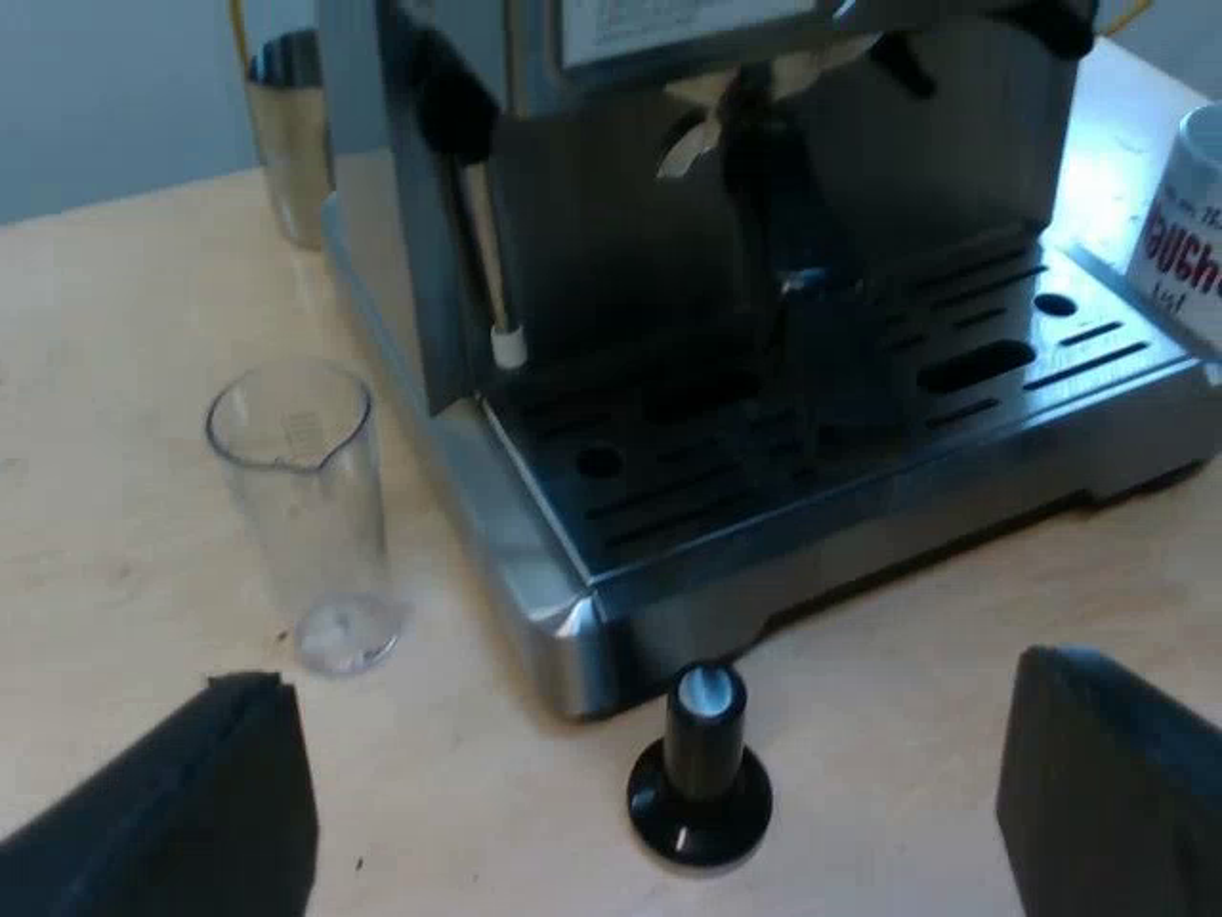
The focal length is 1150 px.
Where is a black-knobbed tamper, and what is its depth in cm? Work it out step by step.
Location: (701, 768)
Edge pixels: (636, 766), (760, 766)
Apparent size = 760 - 636 = 124 px
True size ≈ 4.3 cm
Depth = focal length * true size / apparent size = 1150 * 4.3 / 124 = 39.9 cm
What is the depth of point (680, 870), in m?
0.384
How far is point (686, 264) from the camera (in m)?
0.468
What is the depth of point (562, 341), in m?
0.462
